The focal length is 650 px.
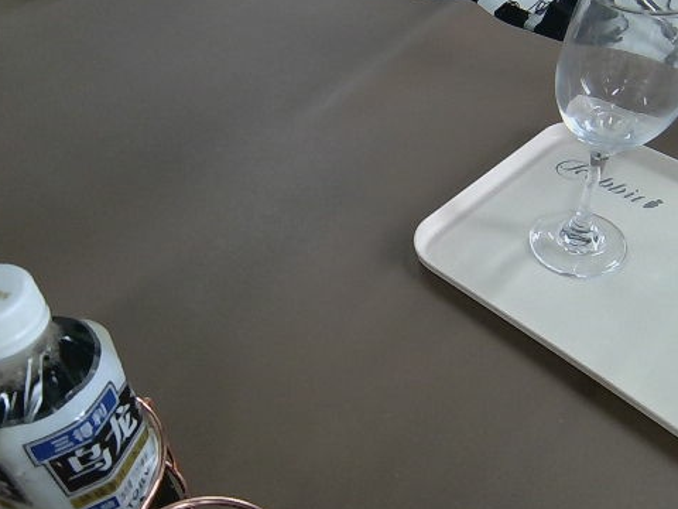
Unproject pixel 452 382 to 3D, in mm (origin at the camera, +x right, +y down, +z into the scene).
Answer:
(73, 82, 418)

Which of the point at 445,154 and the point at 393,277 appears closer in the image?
the point at 393,277

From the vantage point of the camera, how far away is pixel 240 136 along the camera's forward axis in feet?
2.045

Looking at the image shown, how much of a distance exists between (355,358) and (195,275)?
14.8 cm

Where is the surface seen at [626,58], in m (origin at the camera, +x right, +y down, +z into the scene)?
(0.153, -0.104, 0.349)

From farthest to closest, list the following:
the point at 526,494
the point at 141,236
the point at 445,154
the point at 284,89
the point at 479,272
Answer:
the point at 284,89 → the point at 445,154 → the point at 141,236 → the point at 479,272 → the point at 526,494

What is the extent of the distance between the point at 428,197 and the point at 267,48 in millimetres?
304

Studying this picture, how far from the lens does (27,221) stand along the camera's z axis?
1.848 ft

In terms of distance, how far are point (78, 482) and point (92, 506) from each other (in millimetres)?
18

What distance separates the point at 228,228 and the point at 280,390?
16.5 cm

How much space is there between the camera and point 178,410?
42.0 cm

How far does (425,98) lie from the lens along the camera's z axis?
641 millimetres

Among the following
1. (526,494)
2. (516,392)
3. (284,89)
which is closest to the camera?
(526,494)

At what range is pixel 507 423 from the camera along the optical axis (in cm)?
39.5

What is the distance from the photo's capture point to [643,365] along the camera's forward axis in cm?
41.4

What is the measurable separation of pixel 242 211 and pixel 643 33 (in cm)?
32.7

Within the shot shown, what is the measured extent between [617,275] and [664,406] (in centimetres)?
10.8

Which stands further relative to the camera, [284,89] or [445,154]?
[284,89]

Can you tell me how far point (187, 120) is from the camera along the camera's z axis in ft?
2.130

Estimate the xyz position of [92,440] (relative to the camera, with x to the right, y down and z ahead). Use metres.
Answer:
(-0.086, 0.065, 0.226)

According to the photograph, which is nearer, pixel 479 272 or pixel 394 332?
pixel 394 332

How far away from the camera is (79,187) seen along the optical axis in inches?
23.23

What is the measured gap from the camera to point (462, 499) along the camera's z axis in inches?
14.36
